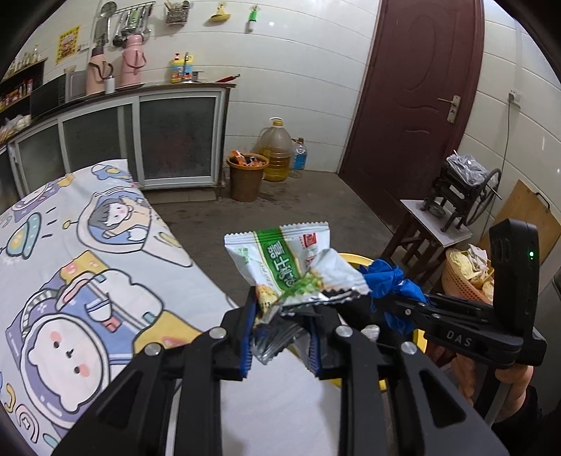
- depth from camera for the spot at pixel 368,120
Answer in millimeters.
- around 1543 mm
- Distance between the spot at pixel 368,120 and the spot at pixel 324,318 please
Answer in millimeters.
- around 1952 mm
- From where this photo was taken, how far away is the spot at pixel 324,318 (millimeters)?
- around 89 mm
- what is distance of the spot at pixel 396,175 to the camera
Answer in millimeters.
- around 1380 mm
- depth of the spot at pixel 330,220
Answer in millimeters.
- around 1423 mm
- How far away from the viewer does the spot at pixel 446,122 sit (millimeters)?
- around 859 mm
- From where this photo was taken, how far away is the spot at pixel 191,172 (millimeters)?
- around 1192 mm
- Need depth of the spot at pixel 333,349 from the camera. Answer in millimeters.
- around 74 mm
